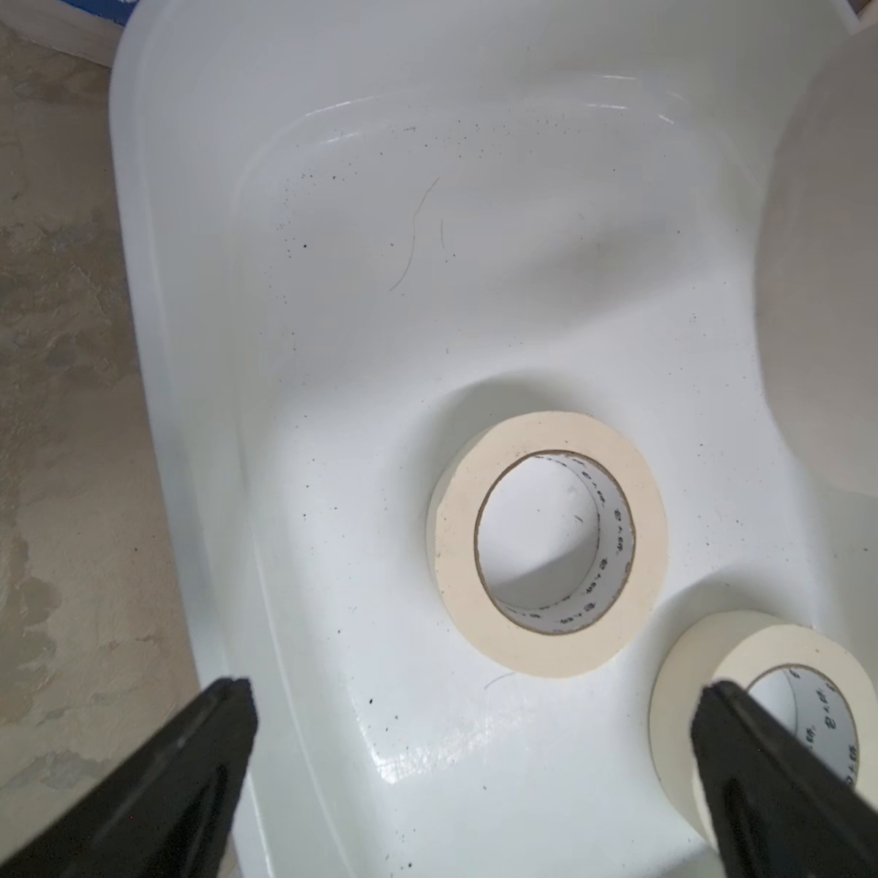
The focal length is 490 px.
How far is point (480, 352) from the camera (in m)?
0.261
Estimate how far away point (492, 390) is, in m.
0.261
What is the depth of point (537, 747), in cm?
25.2
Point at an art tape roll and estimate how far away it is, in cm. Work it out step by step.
Pixel: (563, 638)
Opposite edges: (512, 418), (586, 671)
Size in pixels = √((586 − 512)² + (671 − 418)²) = 264 px
Physical size ≈ 11.3 cm
Distance = focal length × physical size ÷ size in pixels = 490 × 11.3 ÷ 264 = 21.0 cm
